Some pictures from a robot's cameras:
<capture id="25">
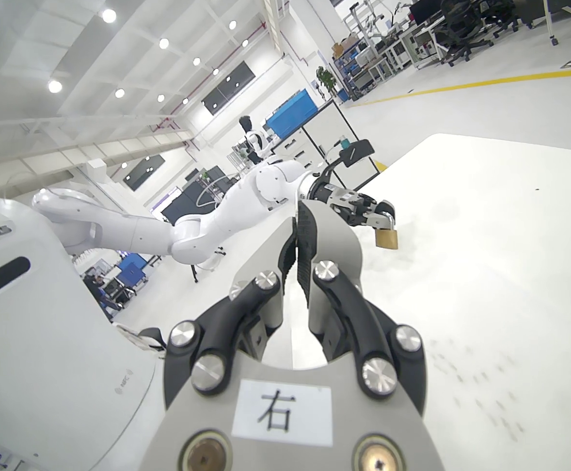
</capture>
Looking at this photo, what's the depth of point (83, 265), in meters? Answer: 5.00
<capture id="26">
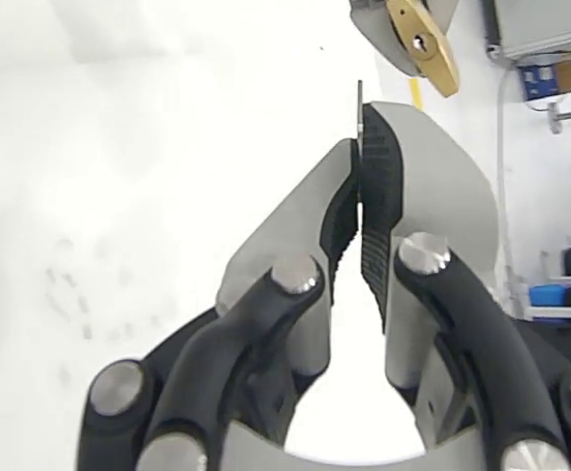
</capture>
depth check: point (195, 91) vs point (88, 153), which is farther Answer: point (195, 91)
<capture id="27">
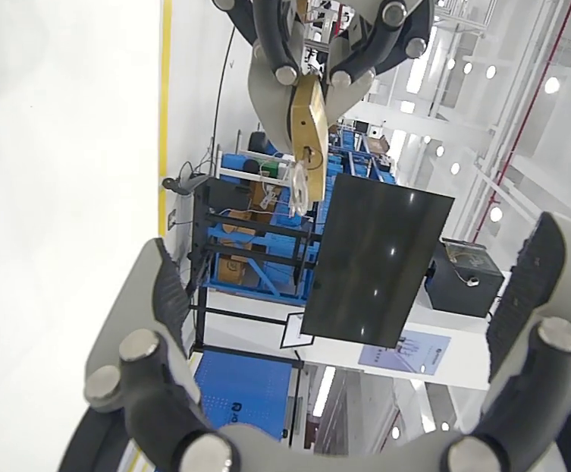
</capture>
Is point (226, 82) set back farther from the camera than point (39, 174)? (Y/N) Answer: Y.
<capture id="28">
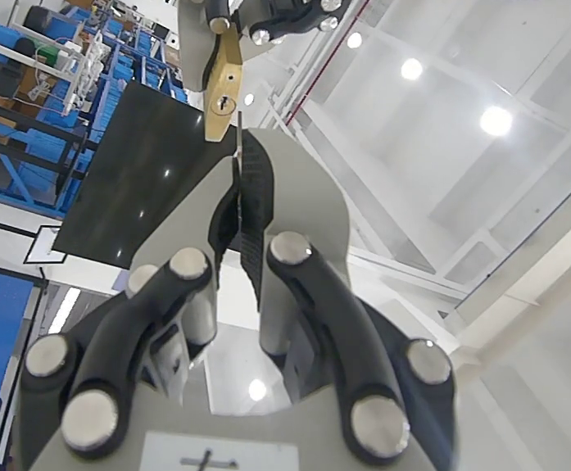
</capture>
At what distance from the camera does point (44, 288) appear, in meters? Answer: 3.30
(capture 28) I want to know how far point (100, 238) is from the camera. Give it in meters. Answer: 2.48
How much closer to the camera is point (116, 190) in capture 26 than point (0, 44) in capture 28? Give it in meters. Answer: 1.84
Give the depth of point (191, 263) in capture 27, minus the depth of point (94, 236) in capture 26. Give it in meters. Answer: 2.48
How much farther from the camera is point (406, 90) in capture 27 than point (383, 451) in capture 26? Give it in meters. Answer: 5.75
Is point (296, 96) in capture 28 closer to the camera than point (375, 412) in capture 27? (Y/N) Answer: Y.
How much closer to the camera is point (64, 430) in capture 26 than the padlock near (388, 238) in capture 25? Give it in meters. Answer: 0.18
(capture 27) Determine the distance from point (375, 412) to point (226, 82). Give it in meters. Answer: 6.74
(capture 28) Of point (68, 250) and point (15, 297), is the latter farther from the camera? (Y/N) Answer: Y.
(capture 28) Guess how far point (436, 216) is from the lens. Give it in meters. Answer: 4.65
